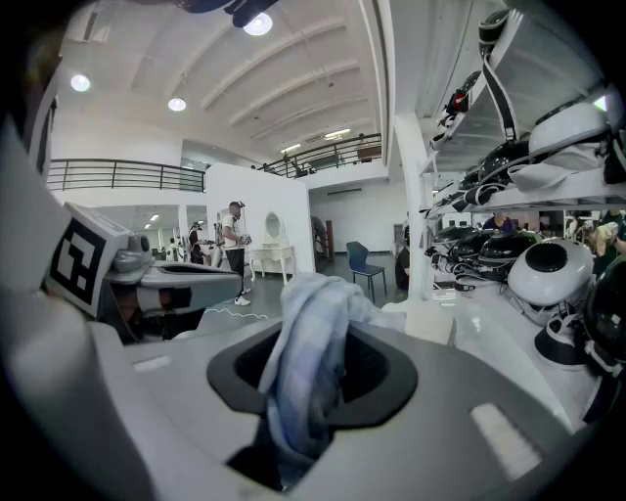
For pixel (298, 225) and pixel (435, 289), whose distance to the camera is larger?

Pixel (298, 225)

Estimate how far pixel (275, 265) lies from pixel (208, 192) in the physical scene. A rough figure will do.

Roughly 3.3 m

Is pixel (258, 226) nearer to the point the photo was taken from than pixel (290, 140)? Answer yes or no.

Yes

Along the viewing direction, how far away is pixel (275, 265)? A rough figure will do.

Roughly 3.4 m

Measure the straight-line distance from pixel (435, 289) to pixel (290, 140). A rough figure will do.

Roughly 7.9 m

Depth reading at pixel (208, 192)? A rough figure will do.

Roughly 3.9 m

